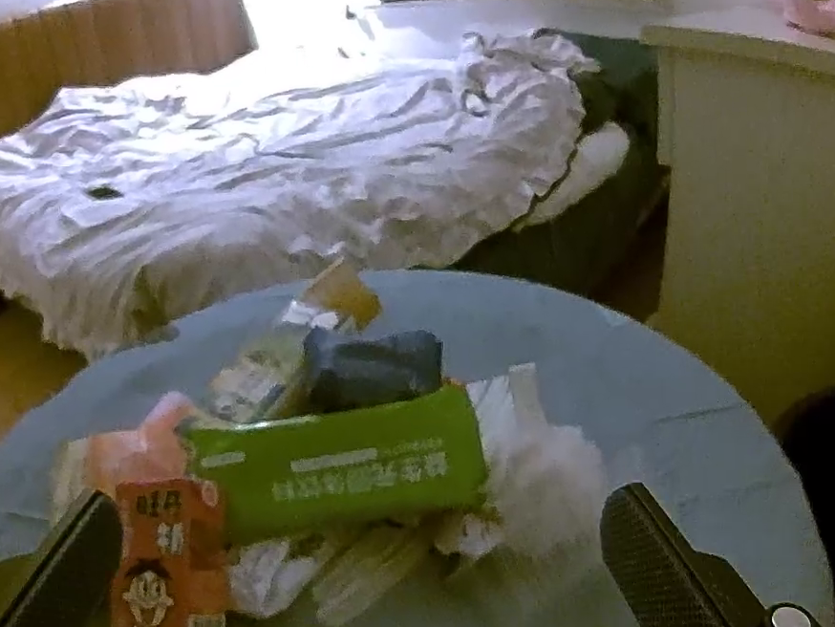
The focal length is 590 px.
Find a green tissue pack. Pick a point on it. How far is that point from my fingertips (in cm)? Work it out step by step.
Where the fingertips would meet: pixel (359, 501), depth ~ 12.9 cm
Green tissue pack: pixel (310, 473), depth ~ 28.9 cm
Ahead = object depth - fingertip depth = 28.9 - 12.9 = 16.0 cm
Right of the fingertips ~ -2.3 cm
Down from the fingertips ~ 3.1 cm
Total distance = sqrt(ahead**2 + right**2 + down**2) = sqrt(16.0**2 + (-2.3)**2 + 3.1**2) = 16.5 cm
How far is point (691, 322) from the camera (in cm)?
72.7
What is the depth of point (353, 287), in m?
0.441
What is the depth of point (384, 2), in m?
2.076
